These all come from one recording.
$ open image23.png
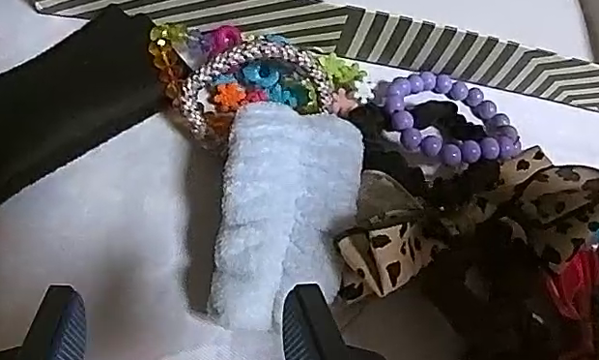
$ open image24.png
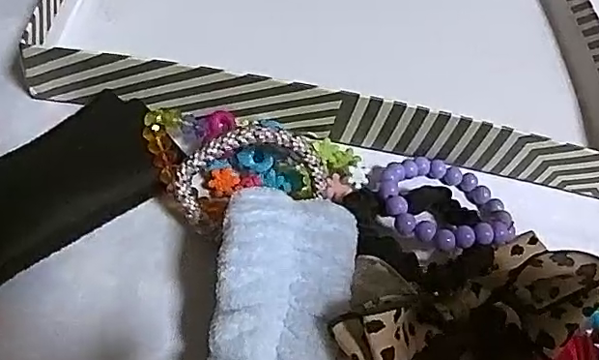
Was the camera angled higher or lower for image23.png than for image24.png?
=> Lower.
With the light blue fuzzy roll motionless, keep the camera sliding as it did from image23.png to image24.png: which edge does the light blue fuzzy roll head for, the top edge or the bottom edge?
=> The bottom edge.
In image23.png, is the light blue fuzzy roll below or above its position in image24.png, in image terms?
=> Above.
